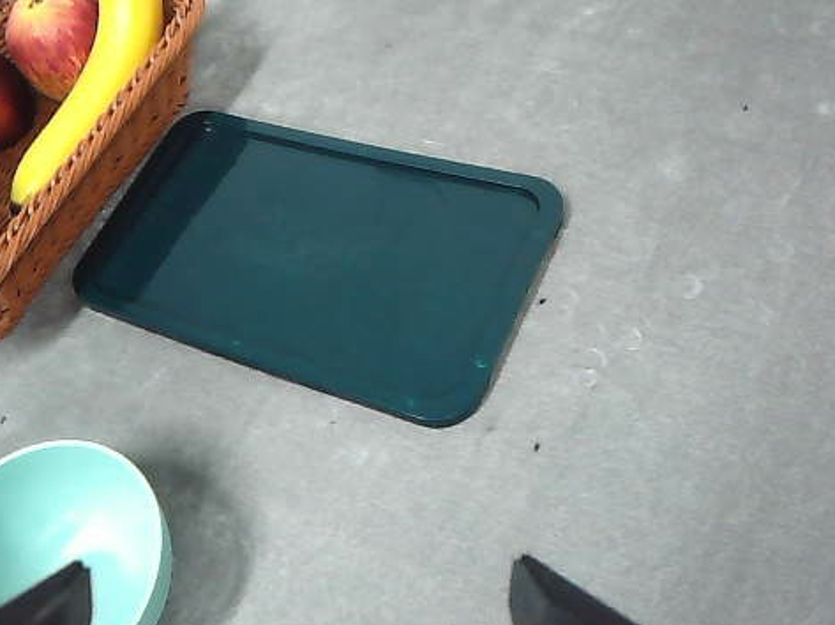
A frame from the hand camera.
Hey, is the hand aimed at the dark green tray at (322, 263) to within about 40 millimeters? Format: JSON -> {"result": true}
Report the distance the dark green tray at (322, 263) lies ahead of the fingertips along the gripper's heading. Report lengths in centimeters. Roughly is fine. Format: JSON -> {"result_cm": 36}
